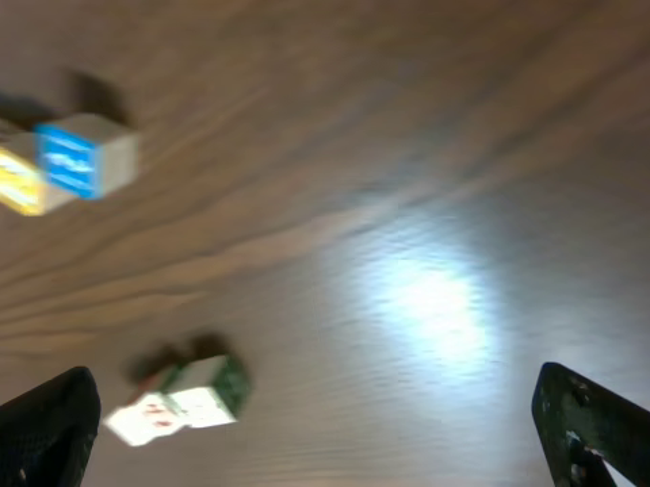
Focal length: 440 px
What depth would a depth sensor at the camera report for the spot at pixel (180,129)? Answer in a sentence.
By my estimate, the spot at pixel (180,129) is 21.4cm from the camera.
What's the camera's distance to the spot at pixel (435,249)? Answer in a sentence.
The range from the camera to the spot at pixel (435,249) is 21.0cm.
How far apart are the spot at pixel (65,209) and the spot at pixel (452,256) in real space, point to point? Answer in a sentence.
The spot at pixel (65,209) and the spot at pixel (452,256) sit about 22.4cm from each other.
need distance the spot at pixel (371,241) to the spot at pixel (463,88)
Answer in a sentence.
The distance from the spot at pixel (371,241) to the spot at pixel (463,88) is 7.9cm.
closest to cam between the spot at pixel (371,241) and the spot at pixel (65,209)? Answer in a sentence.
Between the spot at pixel (371,241) and the spot at pixel (65,209), the one more in the foreground is the spot at pixel (371,241).
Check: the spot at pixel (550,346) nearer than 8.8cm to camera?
no
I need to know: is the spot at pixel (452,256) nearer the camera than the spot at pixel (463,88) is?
no
